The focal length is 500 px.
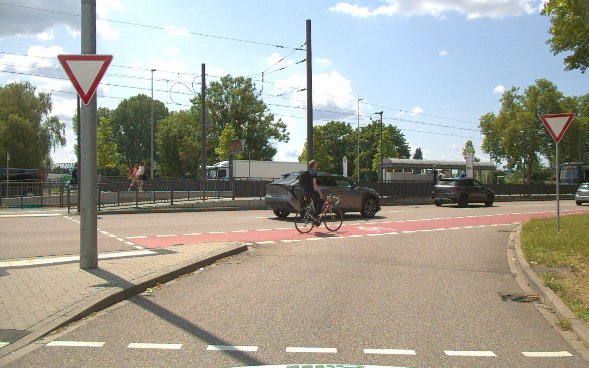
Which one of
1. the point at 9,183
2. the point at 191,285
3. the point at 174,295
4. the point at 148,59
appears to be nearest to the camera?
the point at 174,295

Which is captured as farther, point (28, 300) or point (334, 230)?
point (334, 230)

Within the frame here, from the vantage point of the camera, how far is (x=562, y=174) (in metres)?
53.4

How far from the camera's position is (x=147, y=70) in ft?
25.2

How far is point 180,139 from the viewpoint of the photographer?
238 feet

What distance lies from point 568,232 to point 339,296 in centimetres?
852

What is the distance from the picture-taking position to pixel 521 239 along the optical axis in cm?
1158

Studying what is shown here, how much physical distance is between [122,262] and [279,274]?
2.65m

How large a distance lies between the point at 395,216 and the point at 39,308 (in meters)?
15.2

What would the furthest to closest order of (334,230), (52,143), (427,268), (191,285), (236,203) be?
(52,143)
(236,203)
(334,230)
(427,268)
(191,285)

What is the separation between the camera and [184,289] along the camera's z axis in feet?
22.3

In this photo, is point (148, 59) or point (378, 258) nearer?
point (148, 59)

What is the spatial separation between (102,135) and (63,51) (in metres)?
43.8

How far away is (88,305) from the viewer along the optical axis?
563 centimetres

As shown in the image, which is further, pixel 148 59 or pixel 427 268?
pixel 427 268

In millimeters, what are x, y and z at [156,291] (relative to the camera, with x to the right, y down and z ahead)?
(-1946, 1433, 6762)

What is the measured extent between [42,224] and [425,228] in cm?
1148

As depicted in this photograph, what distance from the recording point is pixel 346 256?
9.66 meters

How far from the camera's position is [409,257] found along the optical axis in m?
9.69

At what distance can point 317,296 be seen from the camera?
667 centimetres

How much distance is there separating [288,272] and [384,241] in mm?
4488

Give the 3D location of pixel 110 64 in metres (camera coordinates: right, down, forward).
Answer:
(-2.87, -1.70, 7.54)

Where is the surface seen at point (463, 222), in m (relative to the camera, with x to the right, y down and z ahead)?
(5.59, 1.36, 16.87)
